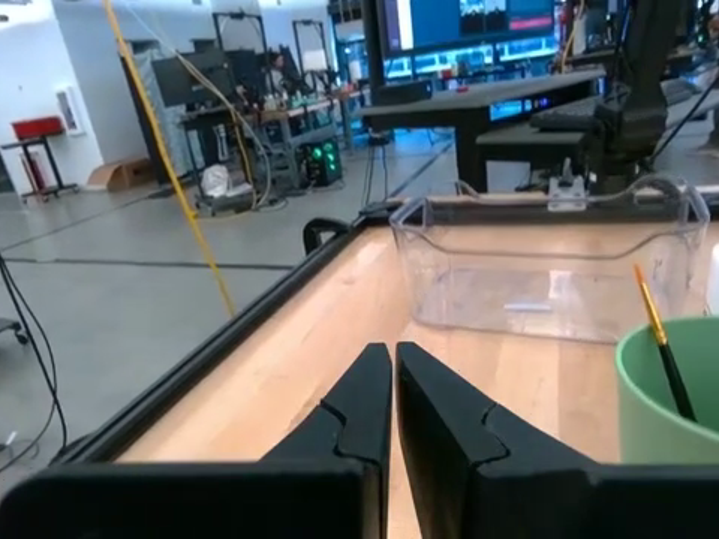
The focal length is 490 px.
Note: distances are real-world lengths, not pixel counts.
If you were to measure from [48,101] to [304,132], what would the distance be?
128.84 inches

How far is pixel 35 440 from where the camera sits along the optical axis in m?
1.85

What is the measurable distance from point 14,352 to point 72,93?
435.1cm

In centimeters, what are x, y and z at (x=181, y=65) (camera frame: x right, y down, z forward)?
(-170.6, -196.1, 458.9)

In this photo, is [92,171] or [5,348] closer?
[5,348]

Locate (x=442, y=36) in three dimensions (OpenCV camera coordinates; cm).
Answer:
(21.7, -61.2, 128.4)

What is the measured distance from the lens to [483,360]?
0.43 meters

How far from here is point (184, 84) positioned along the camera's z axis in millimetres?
4720

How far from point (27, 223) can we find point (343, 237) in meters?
5.80

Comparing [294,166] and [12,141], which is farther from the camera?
[12,141]

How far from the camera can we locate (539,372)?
40.0 cm

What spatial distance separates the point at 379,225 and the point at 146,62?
4.97 meters

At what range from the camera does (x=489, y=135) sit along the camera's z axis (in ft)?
3.94

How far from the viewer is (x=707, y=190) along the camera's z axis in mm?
662

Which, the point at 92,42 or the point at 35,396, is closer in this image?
the point at 35,396

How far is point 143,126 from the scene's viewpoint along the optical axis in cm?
634.8

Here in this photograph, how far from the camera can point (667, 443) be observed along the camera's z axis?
16.2cm
